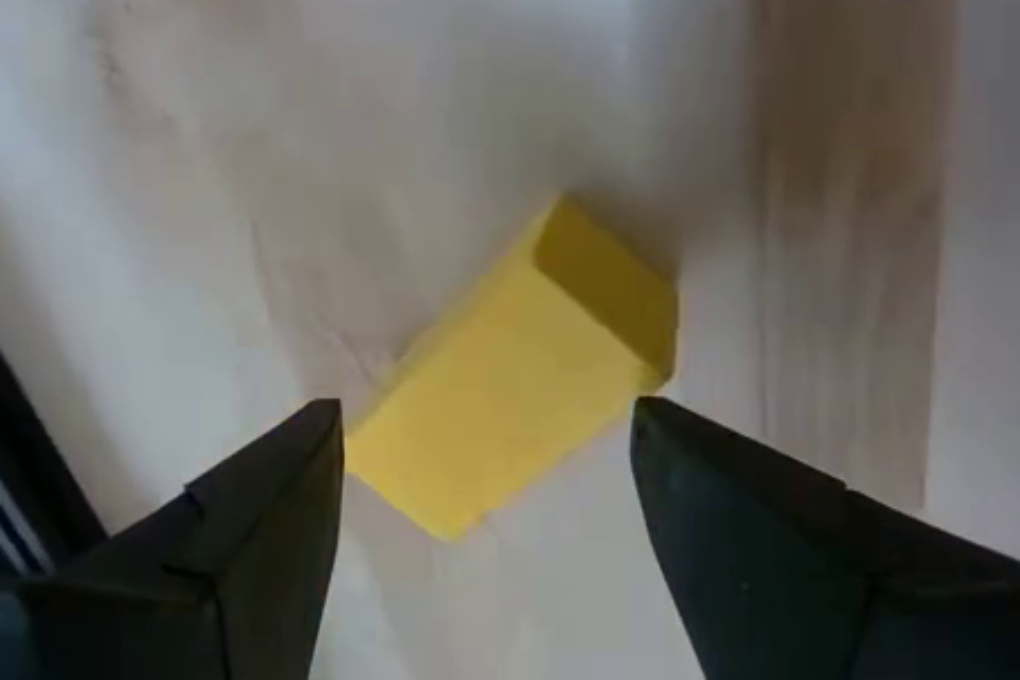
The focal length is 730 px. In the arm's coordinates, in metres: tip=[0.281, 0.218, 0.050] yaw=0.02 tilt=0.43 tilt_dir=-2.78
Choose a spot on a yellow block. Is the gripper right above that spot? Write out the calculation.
Yellow block: pixel (534, 365)
Spot straight below the gripper: (508, 396)
Error right in the picture ~ 0.003 m
Error up in the picture ~ 0.007 m
Picture right, in the arm's axes = (cos(yaw), sin(yaw)) = (cos(0.02), sin(0.02)) = (1.000, 0.020)
Picture up, in the arm's axes = (-sin(yaw), cos(yaw)) = (-0.020, 1.000)
Move = error right * picture right + error up * picture up = 0.003 * (1.000, 0.020) + 0.007 * (-0.020, 1.000) = (0.003, 0.007) m
Target = tip + move = (0.281, 0.218) + (0.003, 0.007) = (0.284, 0.225) m
Distance to move = sqrt(0.003**2 + 0.007**2) = 0.008 m
Lined up (within 0.02 m)? 0.008 < 0.02, so yes
